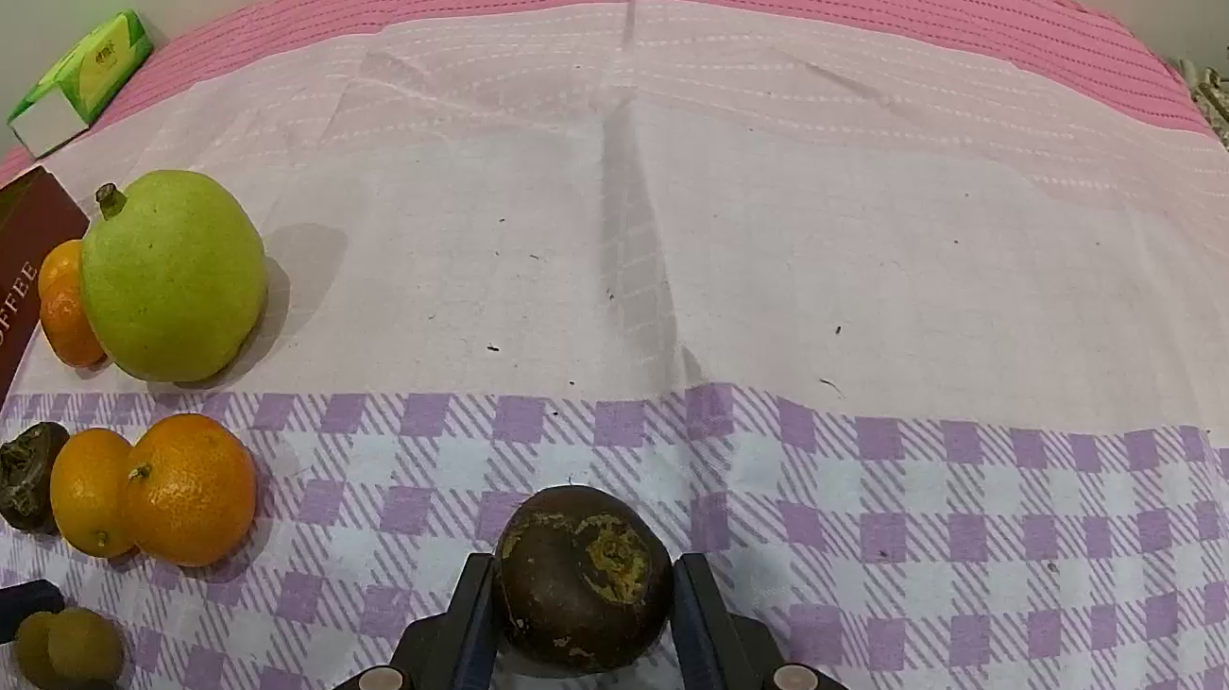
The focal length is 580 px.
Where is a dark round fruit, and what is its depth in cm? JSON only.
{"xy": [585, 576], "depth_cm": 10.2}
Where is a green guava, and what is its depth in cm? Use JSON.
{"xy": [170, 265], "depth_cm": 12.6}
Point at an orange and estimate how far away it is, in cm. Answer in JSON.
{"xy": [191, 482], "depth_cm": 11.4}
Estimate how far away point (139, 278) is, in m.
0.12
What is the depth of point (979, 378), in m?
0.14
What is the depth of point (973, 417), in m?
0.13
